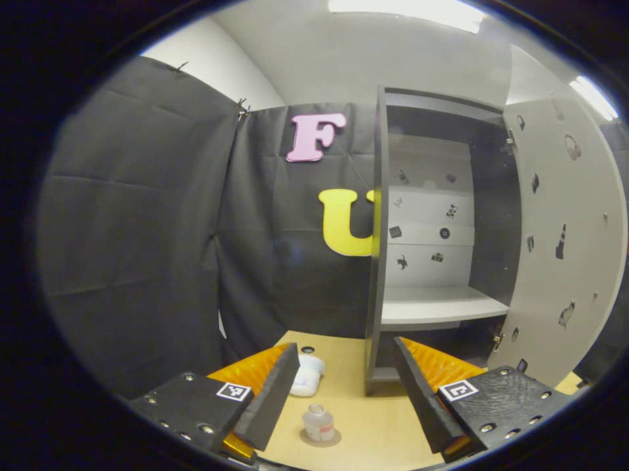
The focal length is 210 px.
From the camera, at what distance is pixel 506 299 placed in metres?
0.343

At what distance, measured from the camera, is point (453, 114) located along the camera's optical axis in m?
0.382

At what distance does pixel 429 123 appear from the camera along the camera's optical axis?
486 millimetres

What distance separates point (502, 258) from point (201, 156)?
1.266 m

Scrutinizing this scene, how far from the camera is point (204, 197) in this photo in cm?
87.7

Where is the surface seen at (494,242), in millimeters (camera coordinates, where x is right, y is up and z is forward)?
(527, -20, 449)

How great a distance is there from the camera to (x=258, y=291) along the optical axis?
0.935 metres

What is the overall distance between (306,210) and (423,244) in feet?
1.667

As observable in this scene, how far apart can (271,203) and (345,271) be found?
0.479m

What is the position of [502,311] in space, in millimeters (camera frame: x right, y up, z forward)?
(452, -216, 323)

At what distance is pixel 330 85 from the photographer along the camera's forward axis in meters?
1.955

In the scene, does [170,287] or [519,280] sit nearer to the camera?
[519,280]

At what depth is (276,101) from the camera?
2139 mm

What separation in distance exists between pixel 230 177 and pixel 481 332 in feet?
4.191

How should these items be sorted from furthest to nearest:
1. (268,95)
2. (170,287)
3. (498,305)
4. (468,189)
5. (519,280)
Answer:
(268,95)
(170,287)
(468,189)
(498,305)
(519,280)

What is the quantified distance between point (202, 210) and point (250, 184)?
27.3 cm

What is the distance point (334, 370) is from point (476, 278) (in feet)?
2.047

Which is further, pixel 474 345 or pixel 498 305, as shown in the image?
pixel 474 345

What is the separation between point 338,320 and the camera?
0.861 metres

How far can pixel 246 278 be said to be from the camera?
0.949 m

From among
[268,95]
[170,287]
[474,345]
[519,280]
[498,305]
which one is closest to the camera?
[519,280]

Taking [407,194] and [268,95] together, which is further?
[268,95]

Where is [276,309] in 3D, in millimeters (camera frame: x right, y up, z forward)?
(-189, -394, 931)
